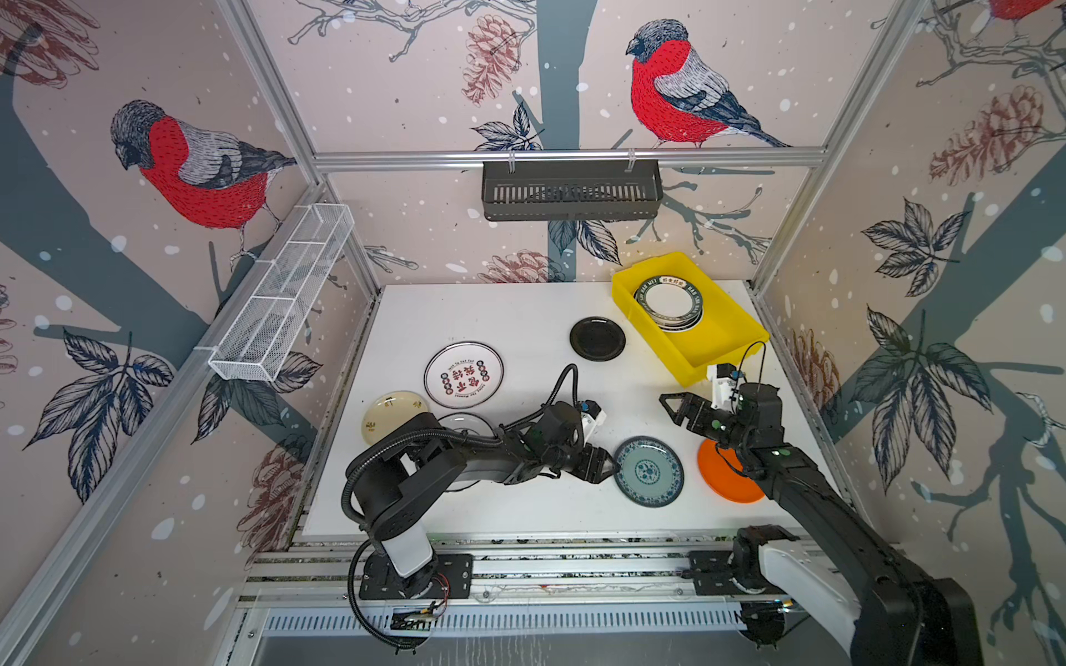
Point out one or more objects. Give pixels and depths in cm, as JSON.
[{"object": "white wire mesh basket", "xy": [282, 288], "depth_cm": 81.0}, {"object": "horizontal aluminium bar", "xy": [328, 160], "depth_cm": 95.7}, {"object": "black round plate", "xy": [599, 339], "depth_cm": 108.2}, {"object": "black hanging basket", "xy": [508, 193], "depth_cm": 97.0}]
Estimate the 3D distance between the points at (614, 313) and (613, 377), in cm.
20.9
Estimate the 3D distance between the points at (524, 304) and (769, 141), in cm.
77.4
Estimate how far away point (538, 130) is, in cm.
95.1
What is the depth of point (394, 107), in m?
0.903
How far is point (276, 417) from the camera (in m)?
0.848
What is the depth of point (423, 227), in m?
1.134
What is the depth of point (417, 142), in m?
0.949
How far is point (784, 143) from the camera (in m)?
0.965
